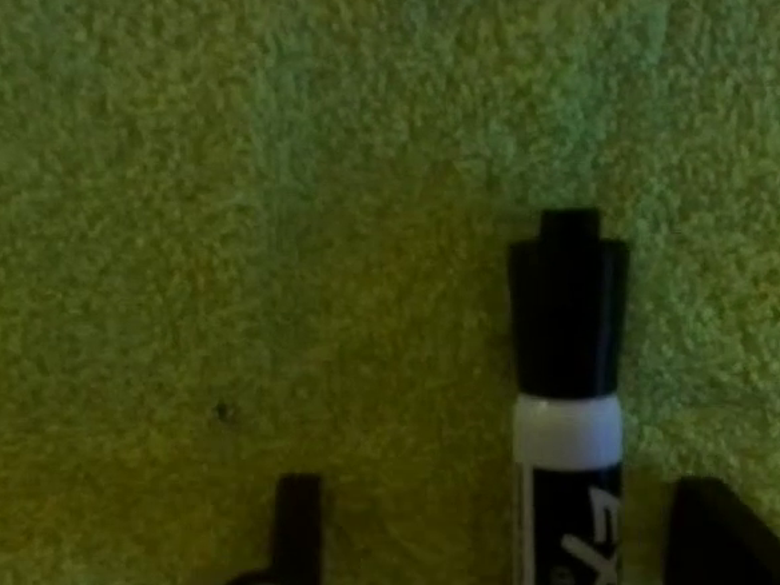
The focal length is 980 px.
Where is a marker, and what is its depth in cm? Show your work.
Location: (564, 265)
Endpoints: (518, 476), (621, 476)
Span in pixels = 621 - 518 = 103 px
Actual span ≈ 1.5 cm
Depth = focal length · actual span / span in pixels = 980 · 1.5 / 103 = 14.3 cm
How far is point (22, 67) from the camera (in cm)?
14.9
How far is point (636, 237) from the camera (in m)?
0.153
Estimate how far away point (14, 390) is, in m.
0.160
